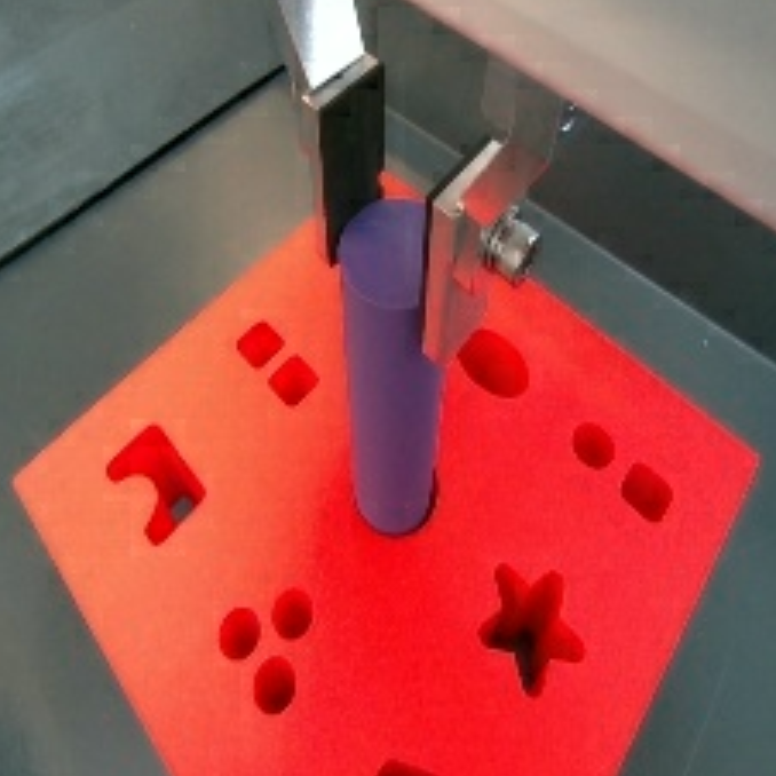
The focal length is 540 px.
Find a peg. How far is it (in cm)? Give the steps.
Pixel: (386, 400)
Edges: (349, 370), (438, 364)
Size in pixels = sqrt((438 - 349)^2 + (370 - 364)^2) = 89 px
True size ≈ 2.6 cm
Depth = focal length * true size / size in pixels = 540 * 2.6 / 89 = 15.8 cm
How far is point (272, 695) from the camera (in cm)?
19.8
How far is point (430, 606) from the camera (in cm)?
19.9
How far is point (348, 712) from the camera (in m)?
0.182
